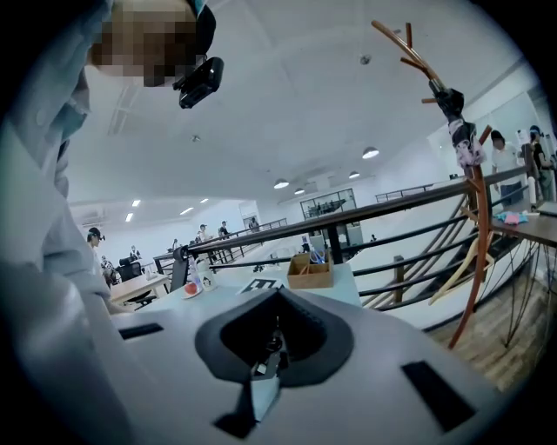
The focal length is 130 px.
I'd like the distance from the camera to the surface at (355, 147).
4.64 metres

Pick the nearer of the surface at (318, 143) and the surface at (318, 243).
the surface at (318, 143)

If I'm looking through this camera, how far away is the surface at (320, 267)?
0.56 metres

Report the point-to-point distance between the surface at (338, 149) and the surface at (320, 267).
5.92 metres

I want to know how far the surface at (265, 233) is from the camera.
0.97 metres

How far back from the lens is the surface at (301, 134)?
3.64 metres

is the surface at (338, 149) closer than 10 metres to the camera
Yes or no?
yes

